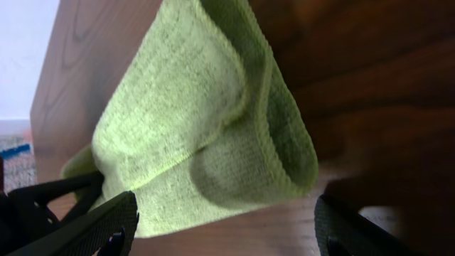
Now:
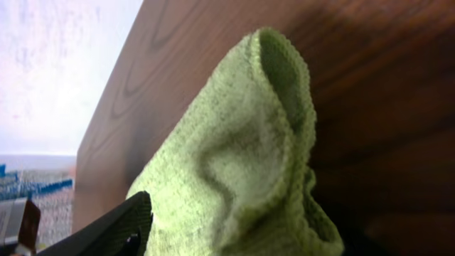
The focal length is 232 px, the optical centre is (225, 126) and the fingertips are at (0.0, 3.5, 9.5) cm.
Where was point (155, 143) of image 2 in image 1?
[113, 83]
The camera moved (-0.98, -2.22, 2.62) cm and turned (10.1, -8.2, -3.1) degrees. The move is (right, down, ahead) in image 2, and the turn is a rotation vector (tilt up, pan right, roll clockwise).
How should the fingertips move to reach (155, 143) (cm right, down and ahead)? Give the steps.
In image 1: (113, 83)
Lens distortion: small
With the camera's turn undone = (113, 83) rotated by (-10.1, 8.2, 3.1) degrees = (154, 121)
Disparity in y = 121 − 143 = -22 px
Pixels from centre = 121 − 126 = -5 px
Depth = (focal length × move down − pixels from centre × move ahead) / disparity = (232 × (-2.22) − (-5) × 2.62) / (-22) = (-515.04 − (-13.1)) / (-22) = -501.94 / (-22) = 22.8 cm
Right of the camera = (x − centre x) × depth / focal length = (155 − 225) × 22.8 / 232 = -6.9 cm
Down from the camera = (y − centre y) × depth / focal length = (143 − 126) × 22.8 / 232 = 1.7 cm
Offset = (right, down, depth) − fingertips = (-6.9, 1.7, 22.8) − (0.0, 3.5, 9.5) = (-6.9, -1.8, 13.3) cm
Between the fingers? no
